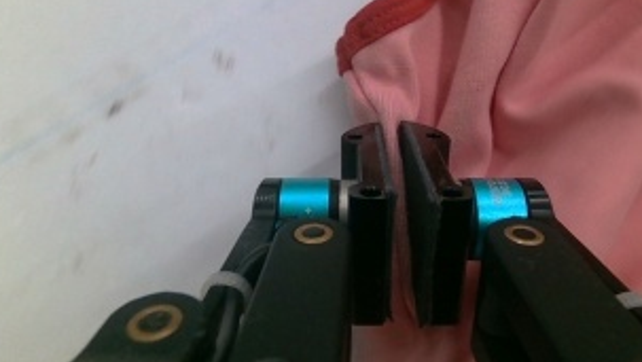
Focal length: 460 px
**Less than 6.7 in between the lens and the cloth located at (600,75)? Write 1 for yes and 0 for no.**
1

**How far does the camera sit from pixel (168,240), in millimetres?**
Looks like 114 mm.

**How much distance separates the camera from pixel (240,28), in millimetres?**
It's roughly 138 mm from the lens.

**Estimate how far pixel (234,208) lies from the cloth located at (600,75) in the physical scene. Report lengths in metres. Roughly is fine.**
Just about 0.10 m.

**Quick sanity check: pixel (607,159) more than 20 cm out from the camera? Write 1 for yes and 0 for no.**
0

